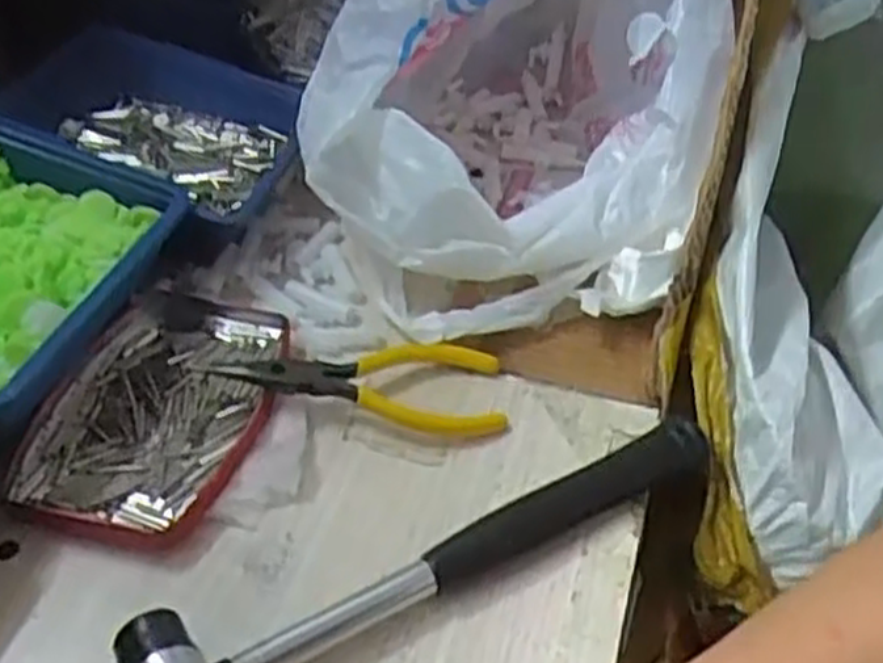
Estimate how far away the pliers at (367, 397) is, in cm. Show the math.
Opposite edges: (203, 370), (498, 370)
Real size across the view ≈ 12.5 cm
Size in the image = 498 - 203 = 295 px
Focal length ≈ 1000 px
Distance = focal length * real size / size in the image = 1000 * 12.5 / 295 = 42.4 cm
